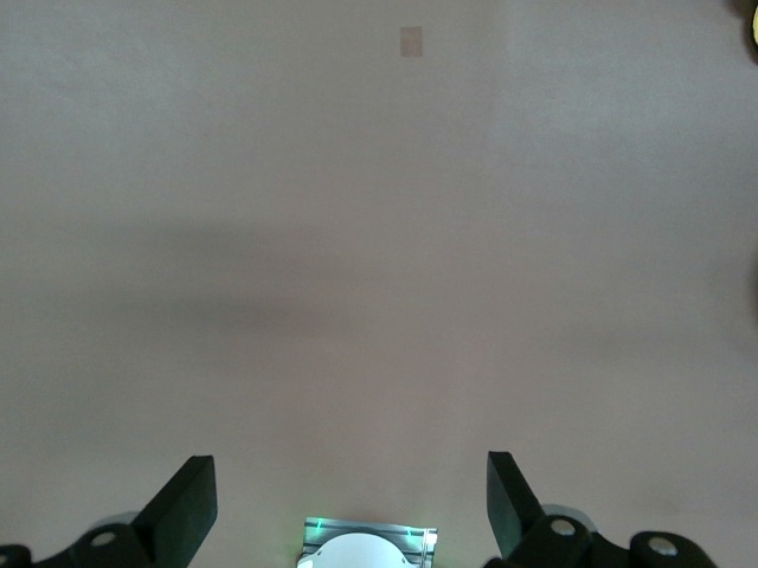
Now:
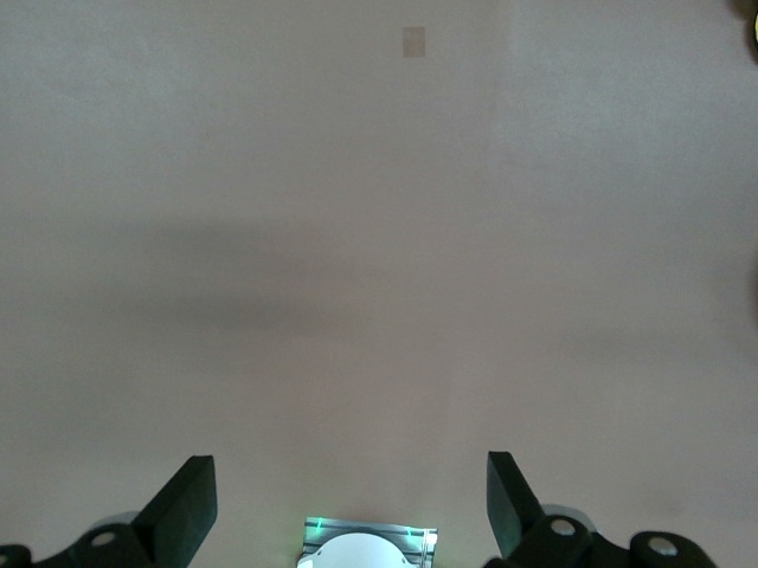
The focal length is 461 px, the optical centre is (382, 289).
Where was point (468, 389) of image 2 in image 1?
[467, 389]
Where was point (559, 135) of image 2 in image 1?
[557, 134]
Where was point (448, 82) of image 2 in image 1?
[446, 81]
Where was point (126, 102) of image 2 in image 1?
[124, 103]
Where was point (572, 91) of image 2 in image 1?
[570, 90]
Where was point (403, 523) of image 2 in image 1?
[403, 523]
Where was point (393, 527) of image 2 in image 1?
[393, 527]
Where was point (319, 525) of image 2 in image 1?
[319, 526]
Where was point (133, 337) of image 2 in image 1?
[132, 338]
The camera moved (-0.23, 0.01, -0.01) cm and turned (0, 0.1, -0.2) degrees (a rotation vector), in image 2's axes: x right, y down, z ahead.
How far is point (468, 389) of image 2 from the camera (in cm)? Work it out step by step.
In image 1: (467, 389)
Lens distortion: small
Corrected for the turn = (467, 389) rotated by (0, -0.1, 0.2) degrees = (466, 389)
Shift in x = 466 - 468 = -2 px, too small to triangulate
Depth ≈ 60.4 cm
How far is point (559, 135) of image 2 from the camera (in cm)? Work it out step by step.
In image 1: (557, 134)
Lens distortion: small
Corrected for the turn = (557, 134) rotated by (0, -0.1, 0.2) degrees = (557, 135)
Shift in x = 557 - 559 = -2 px, too small to triangulate
Depth ≈ 50.9 cm
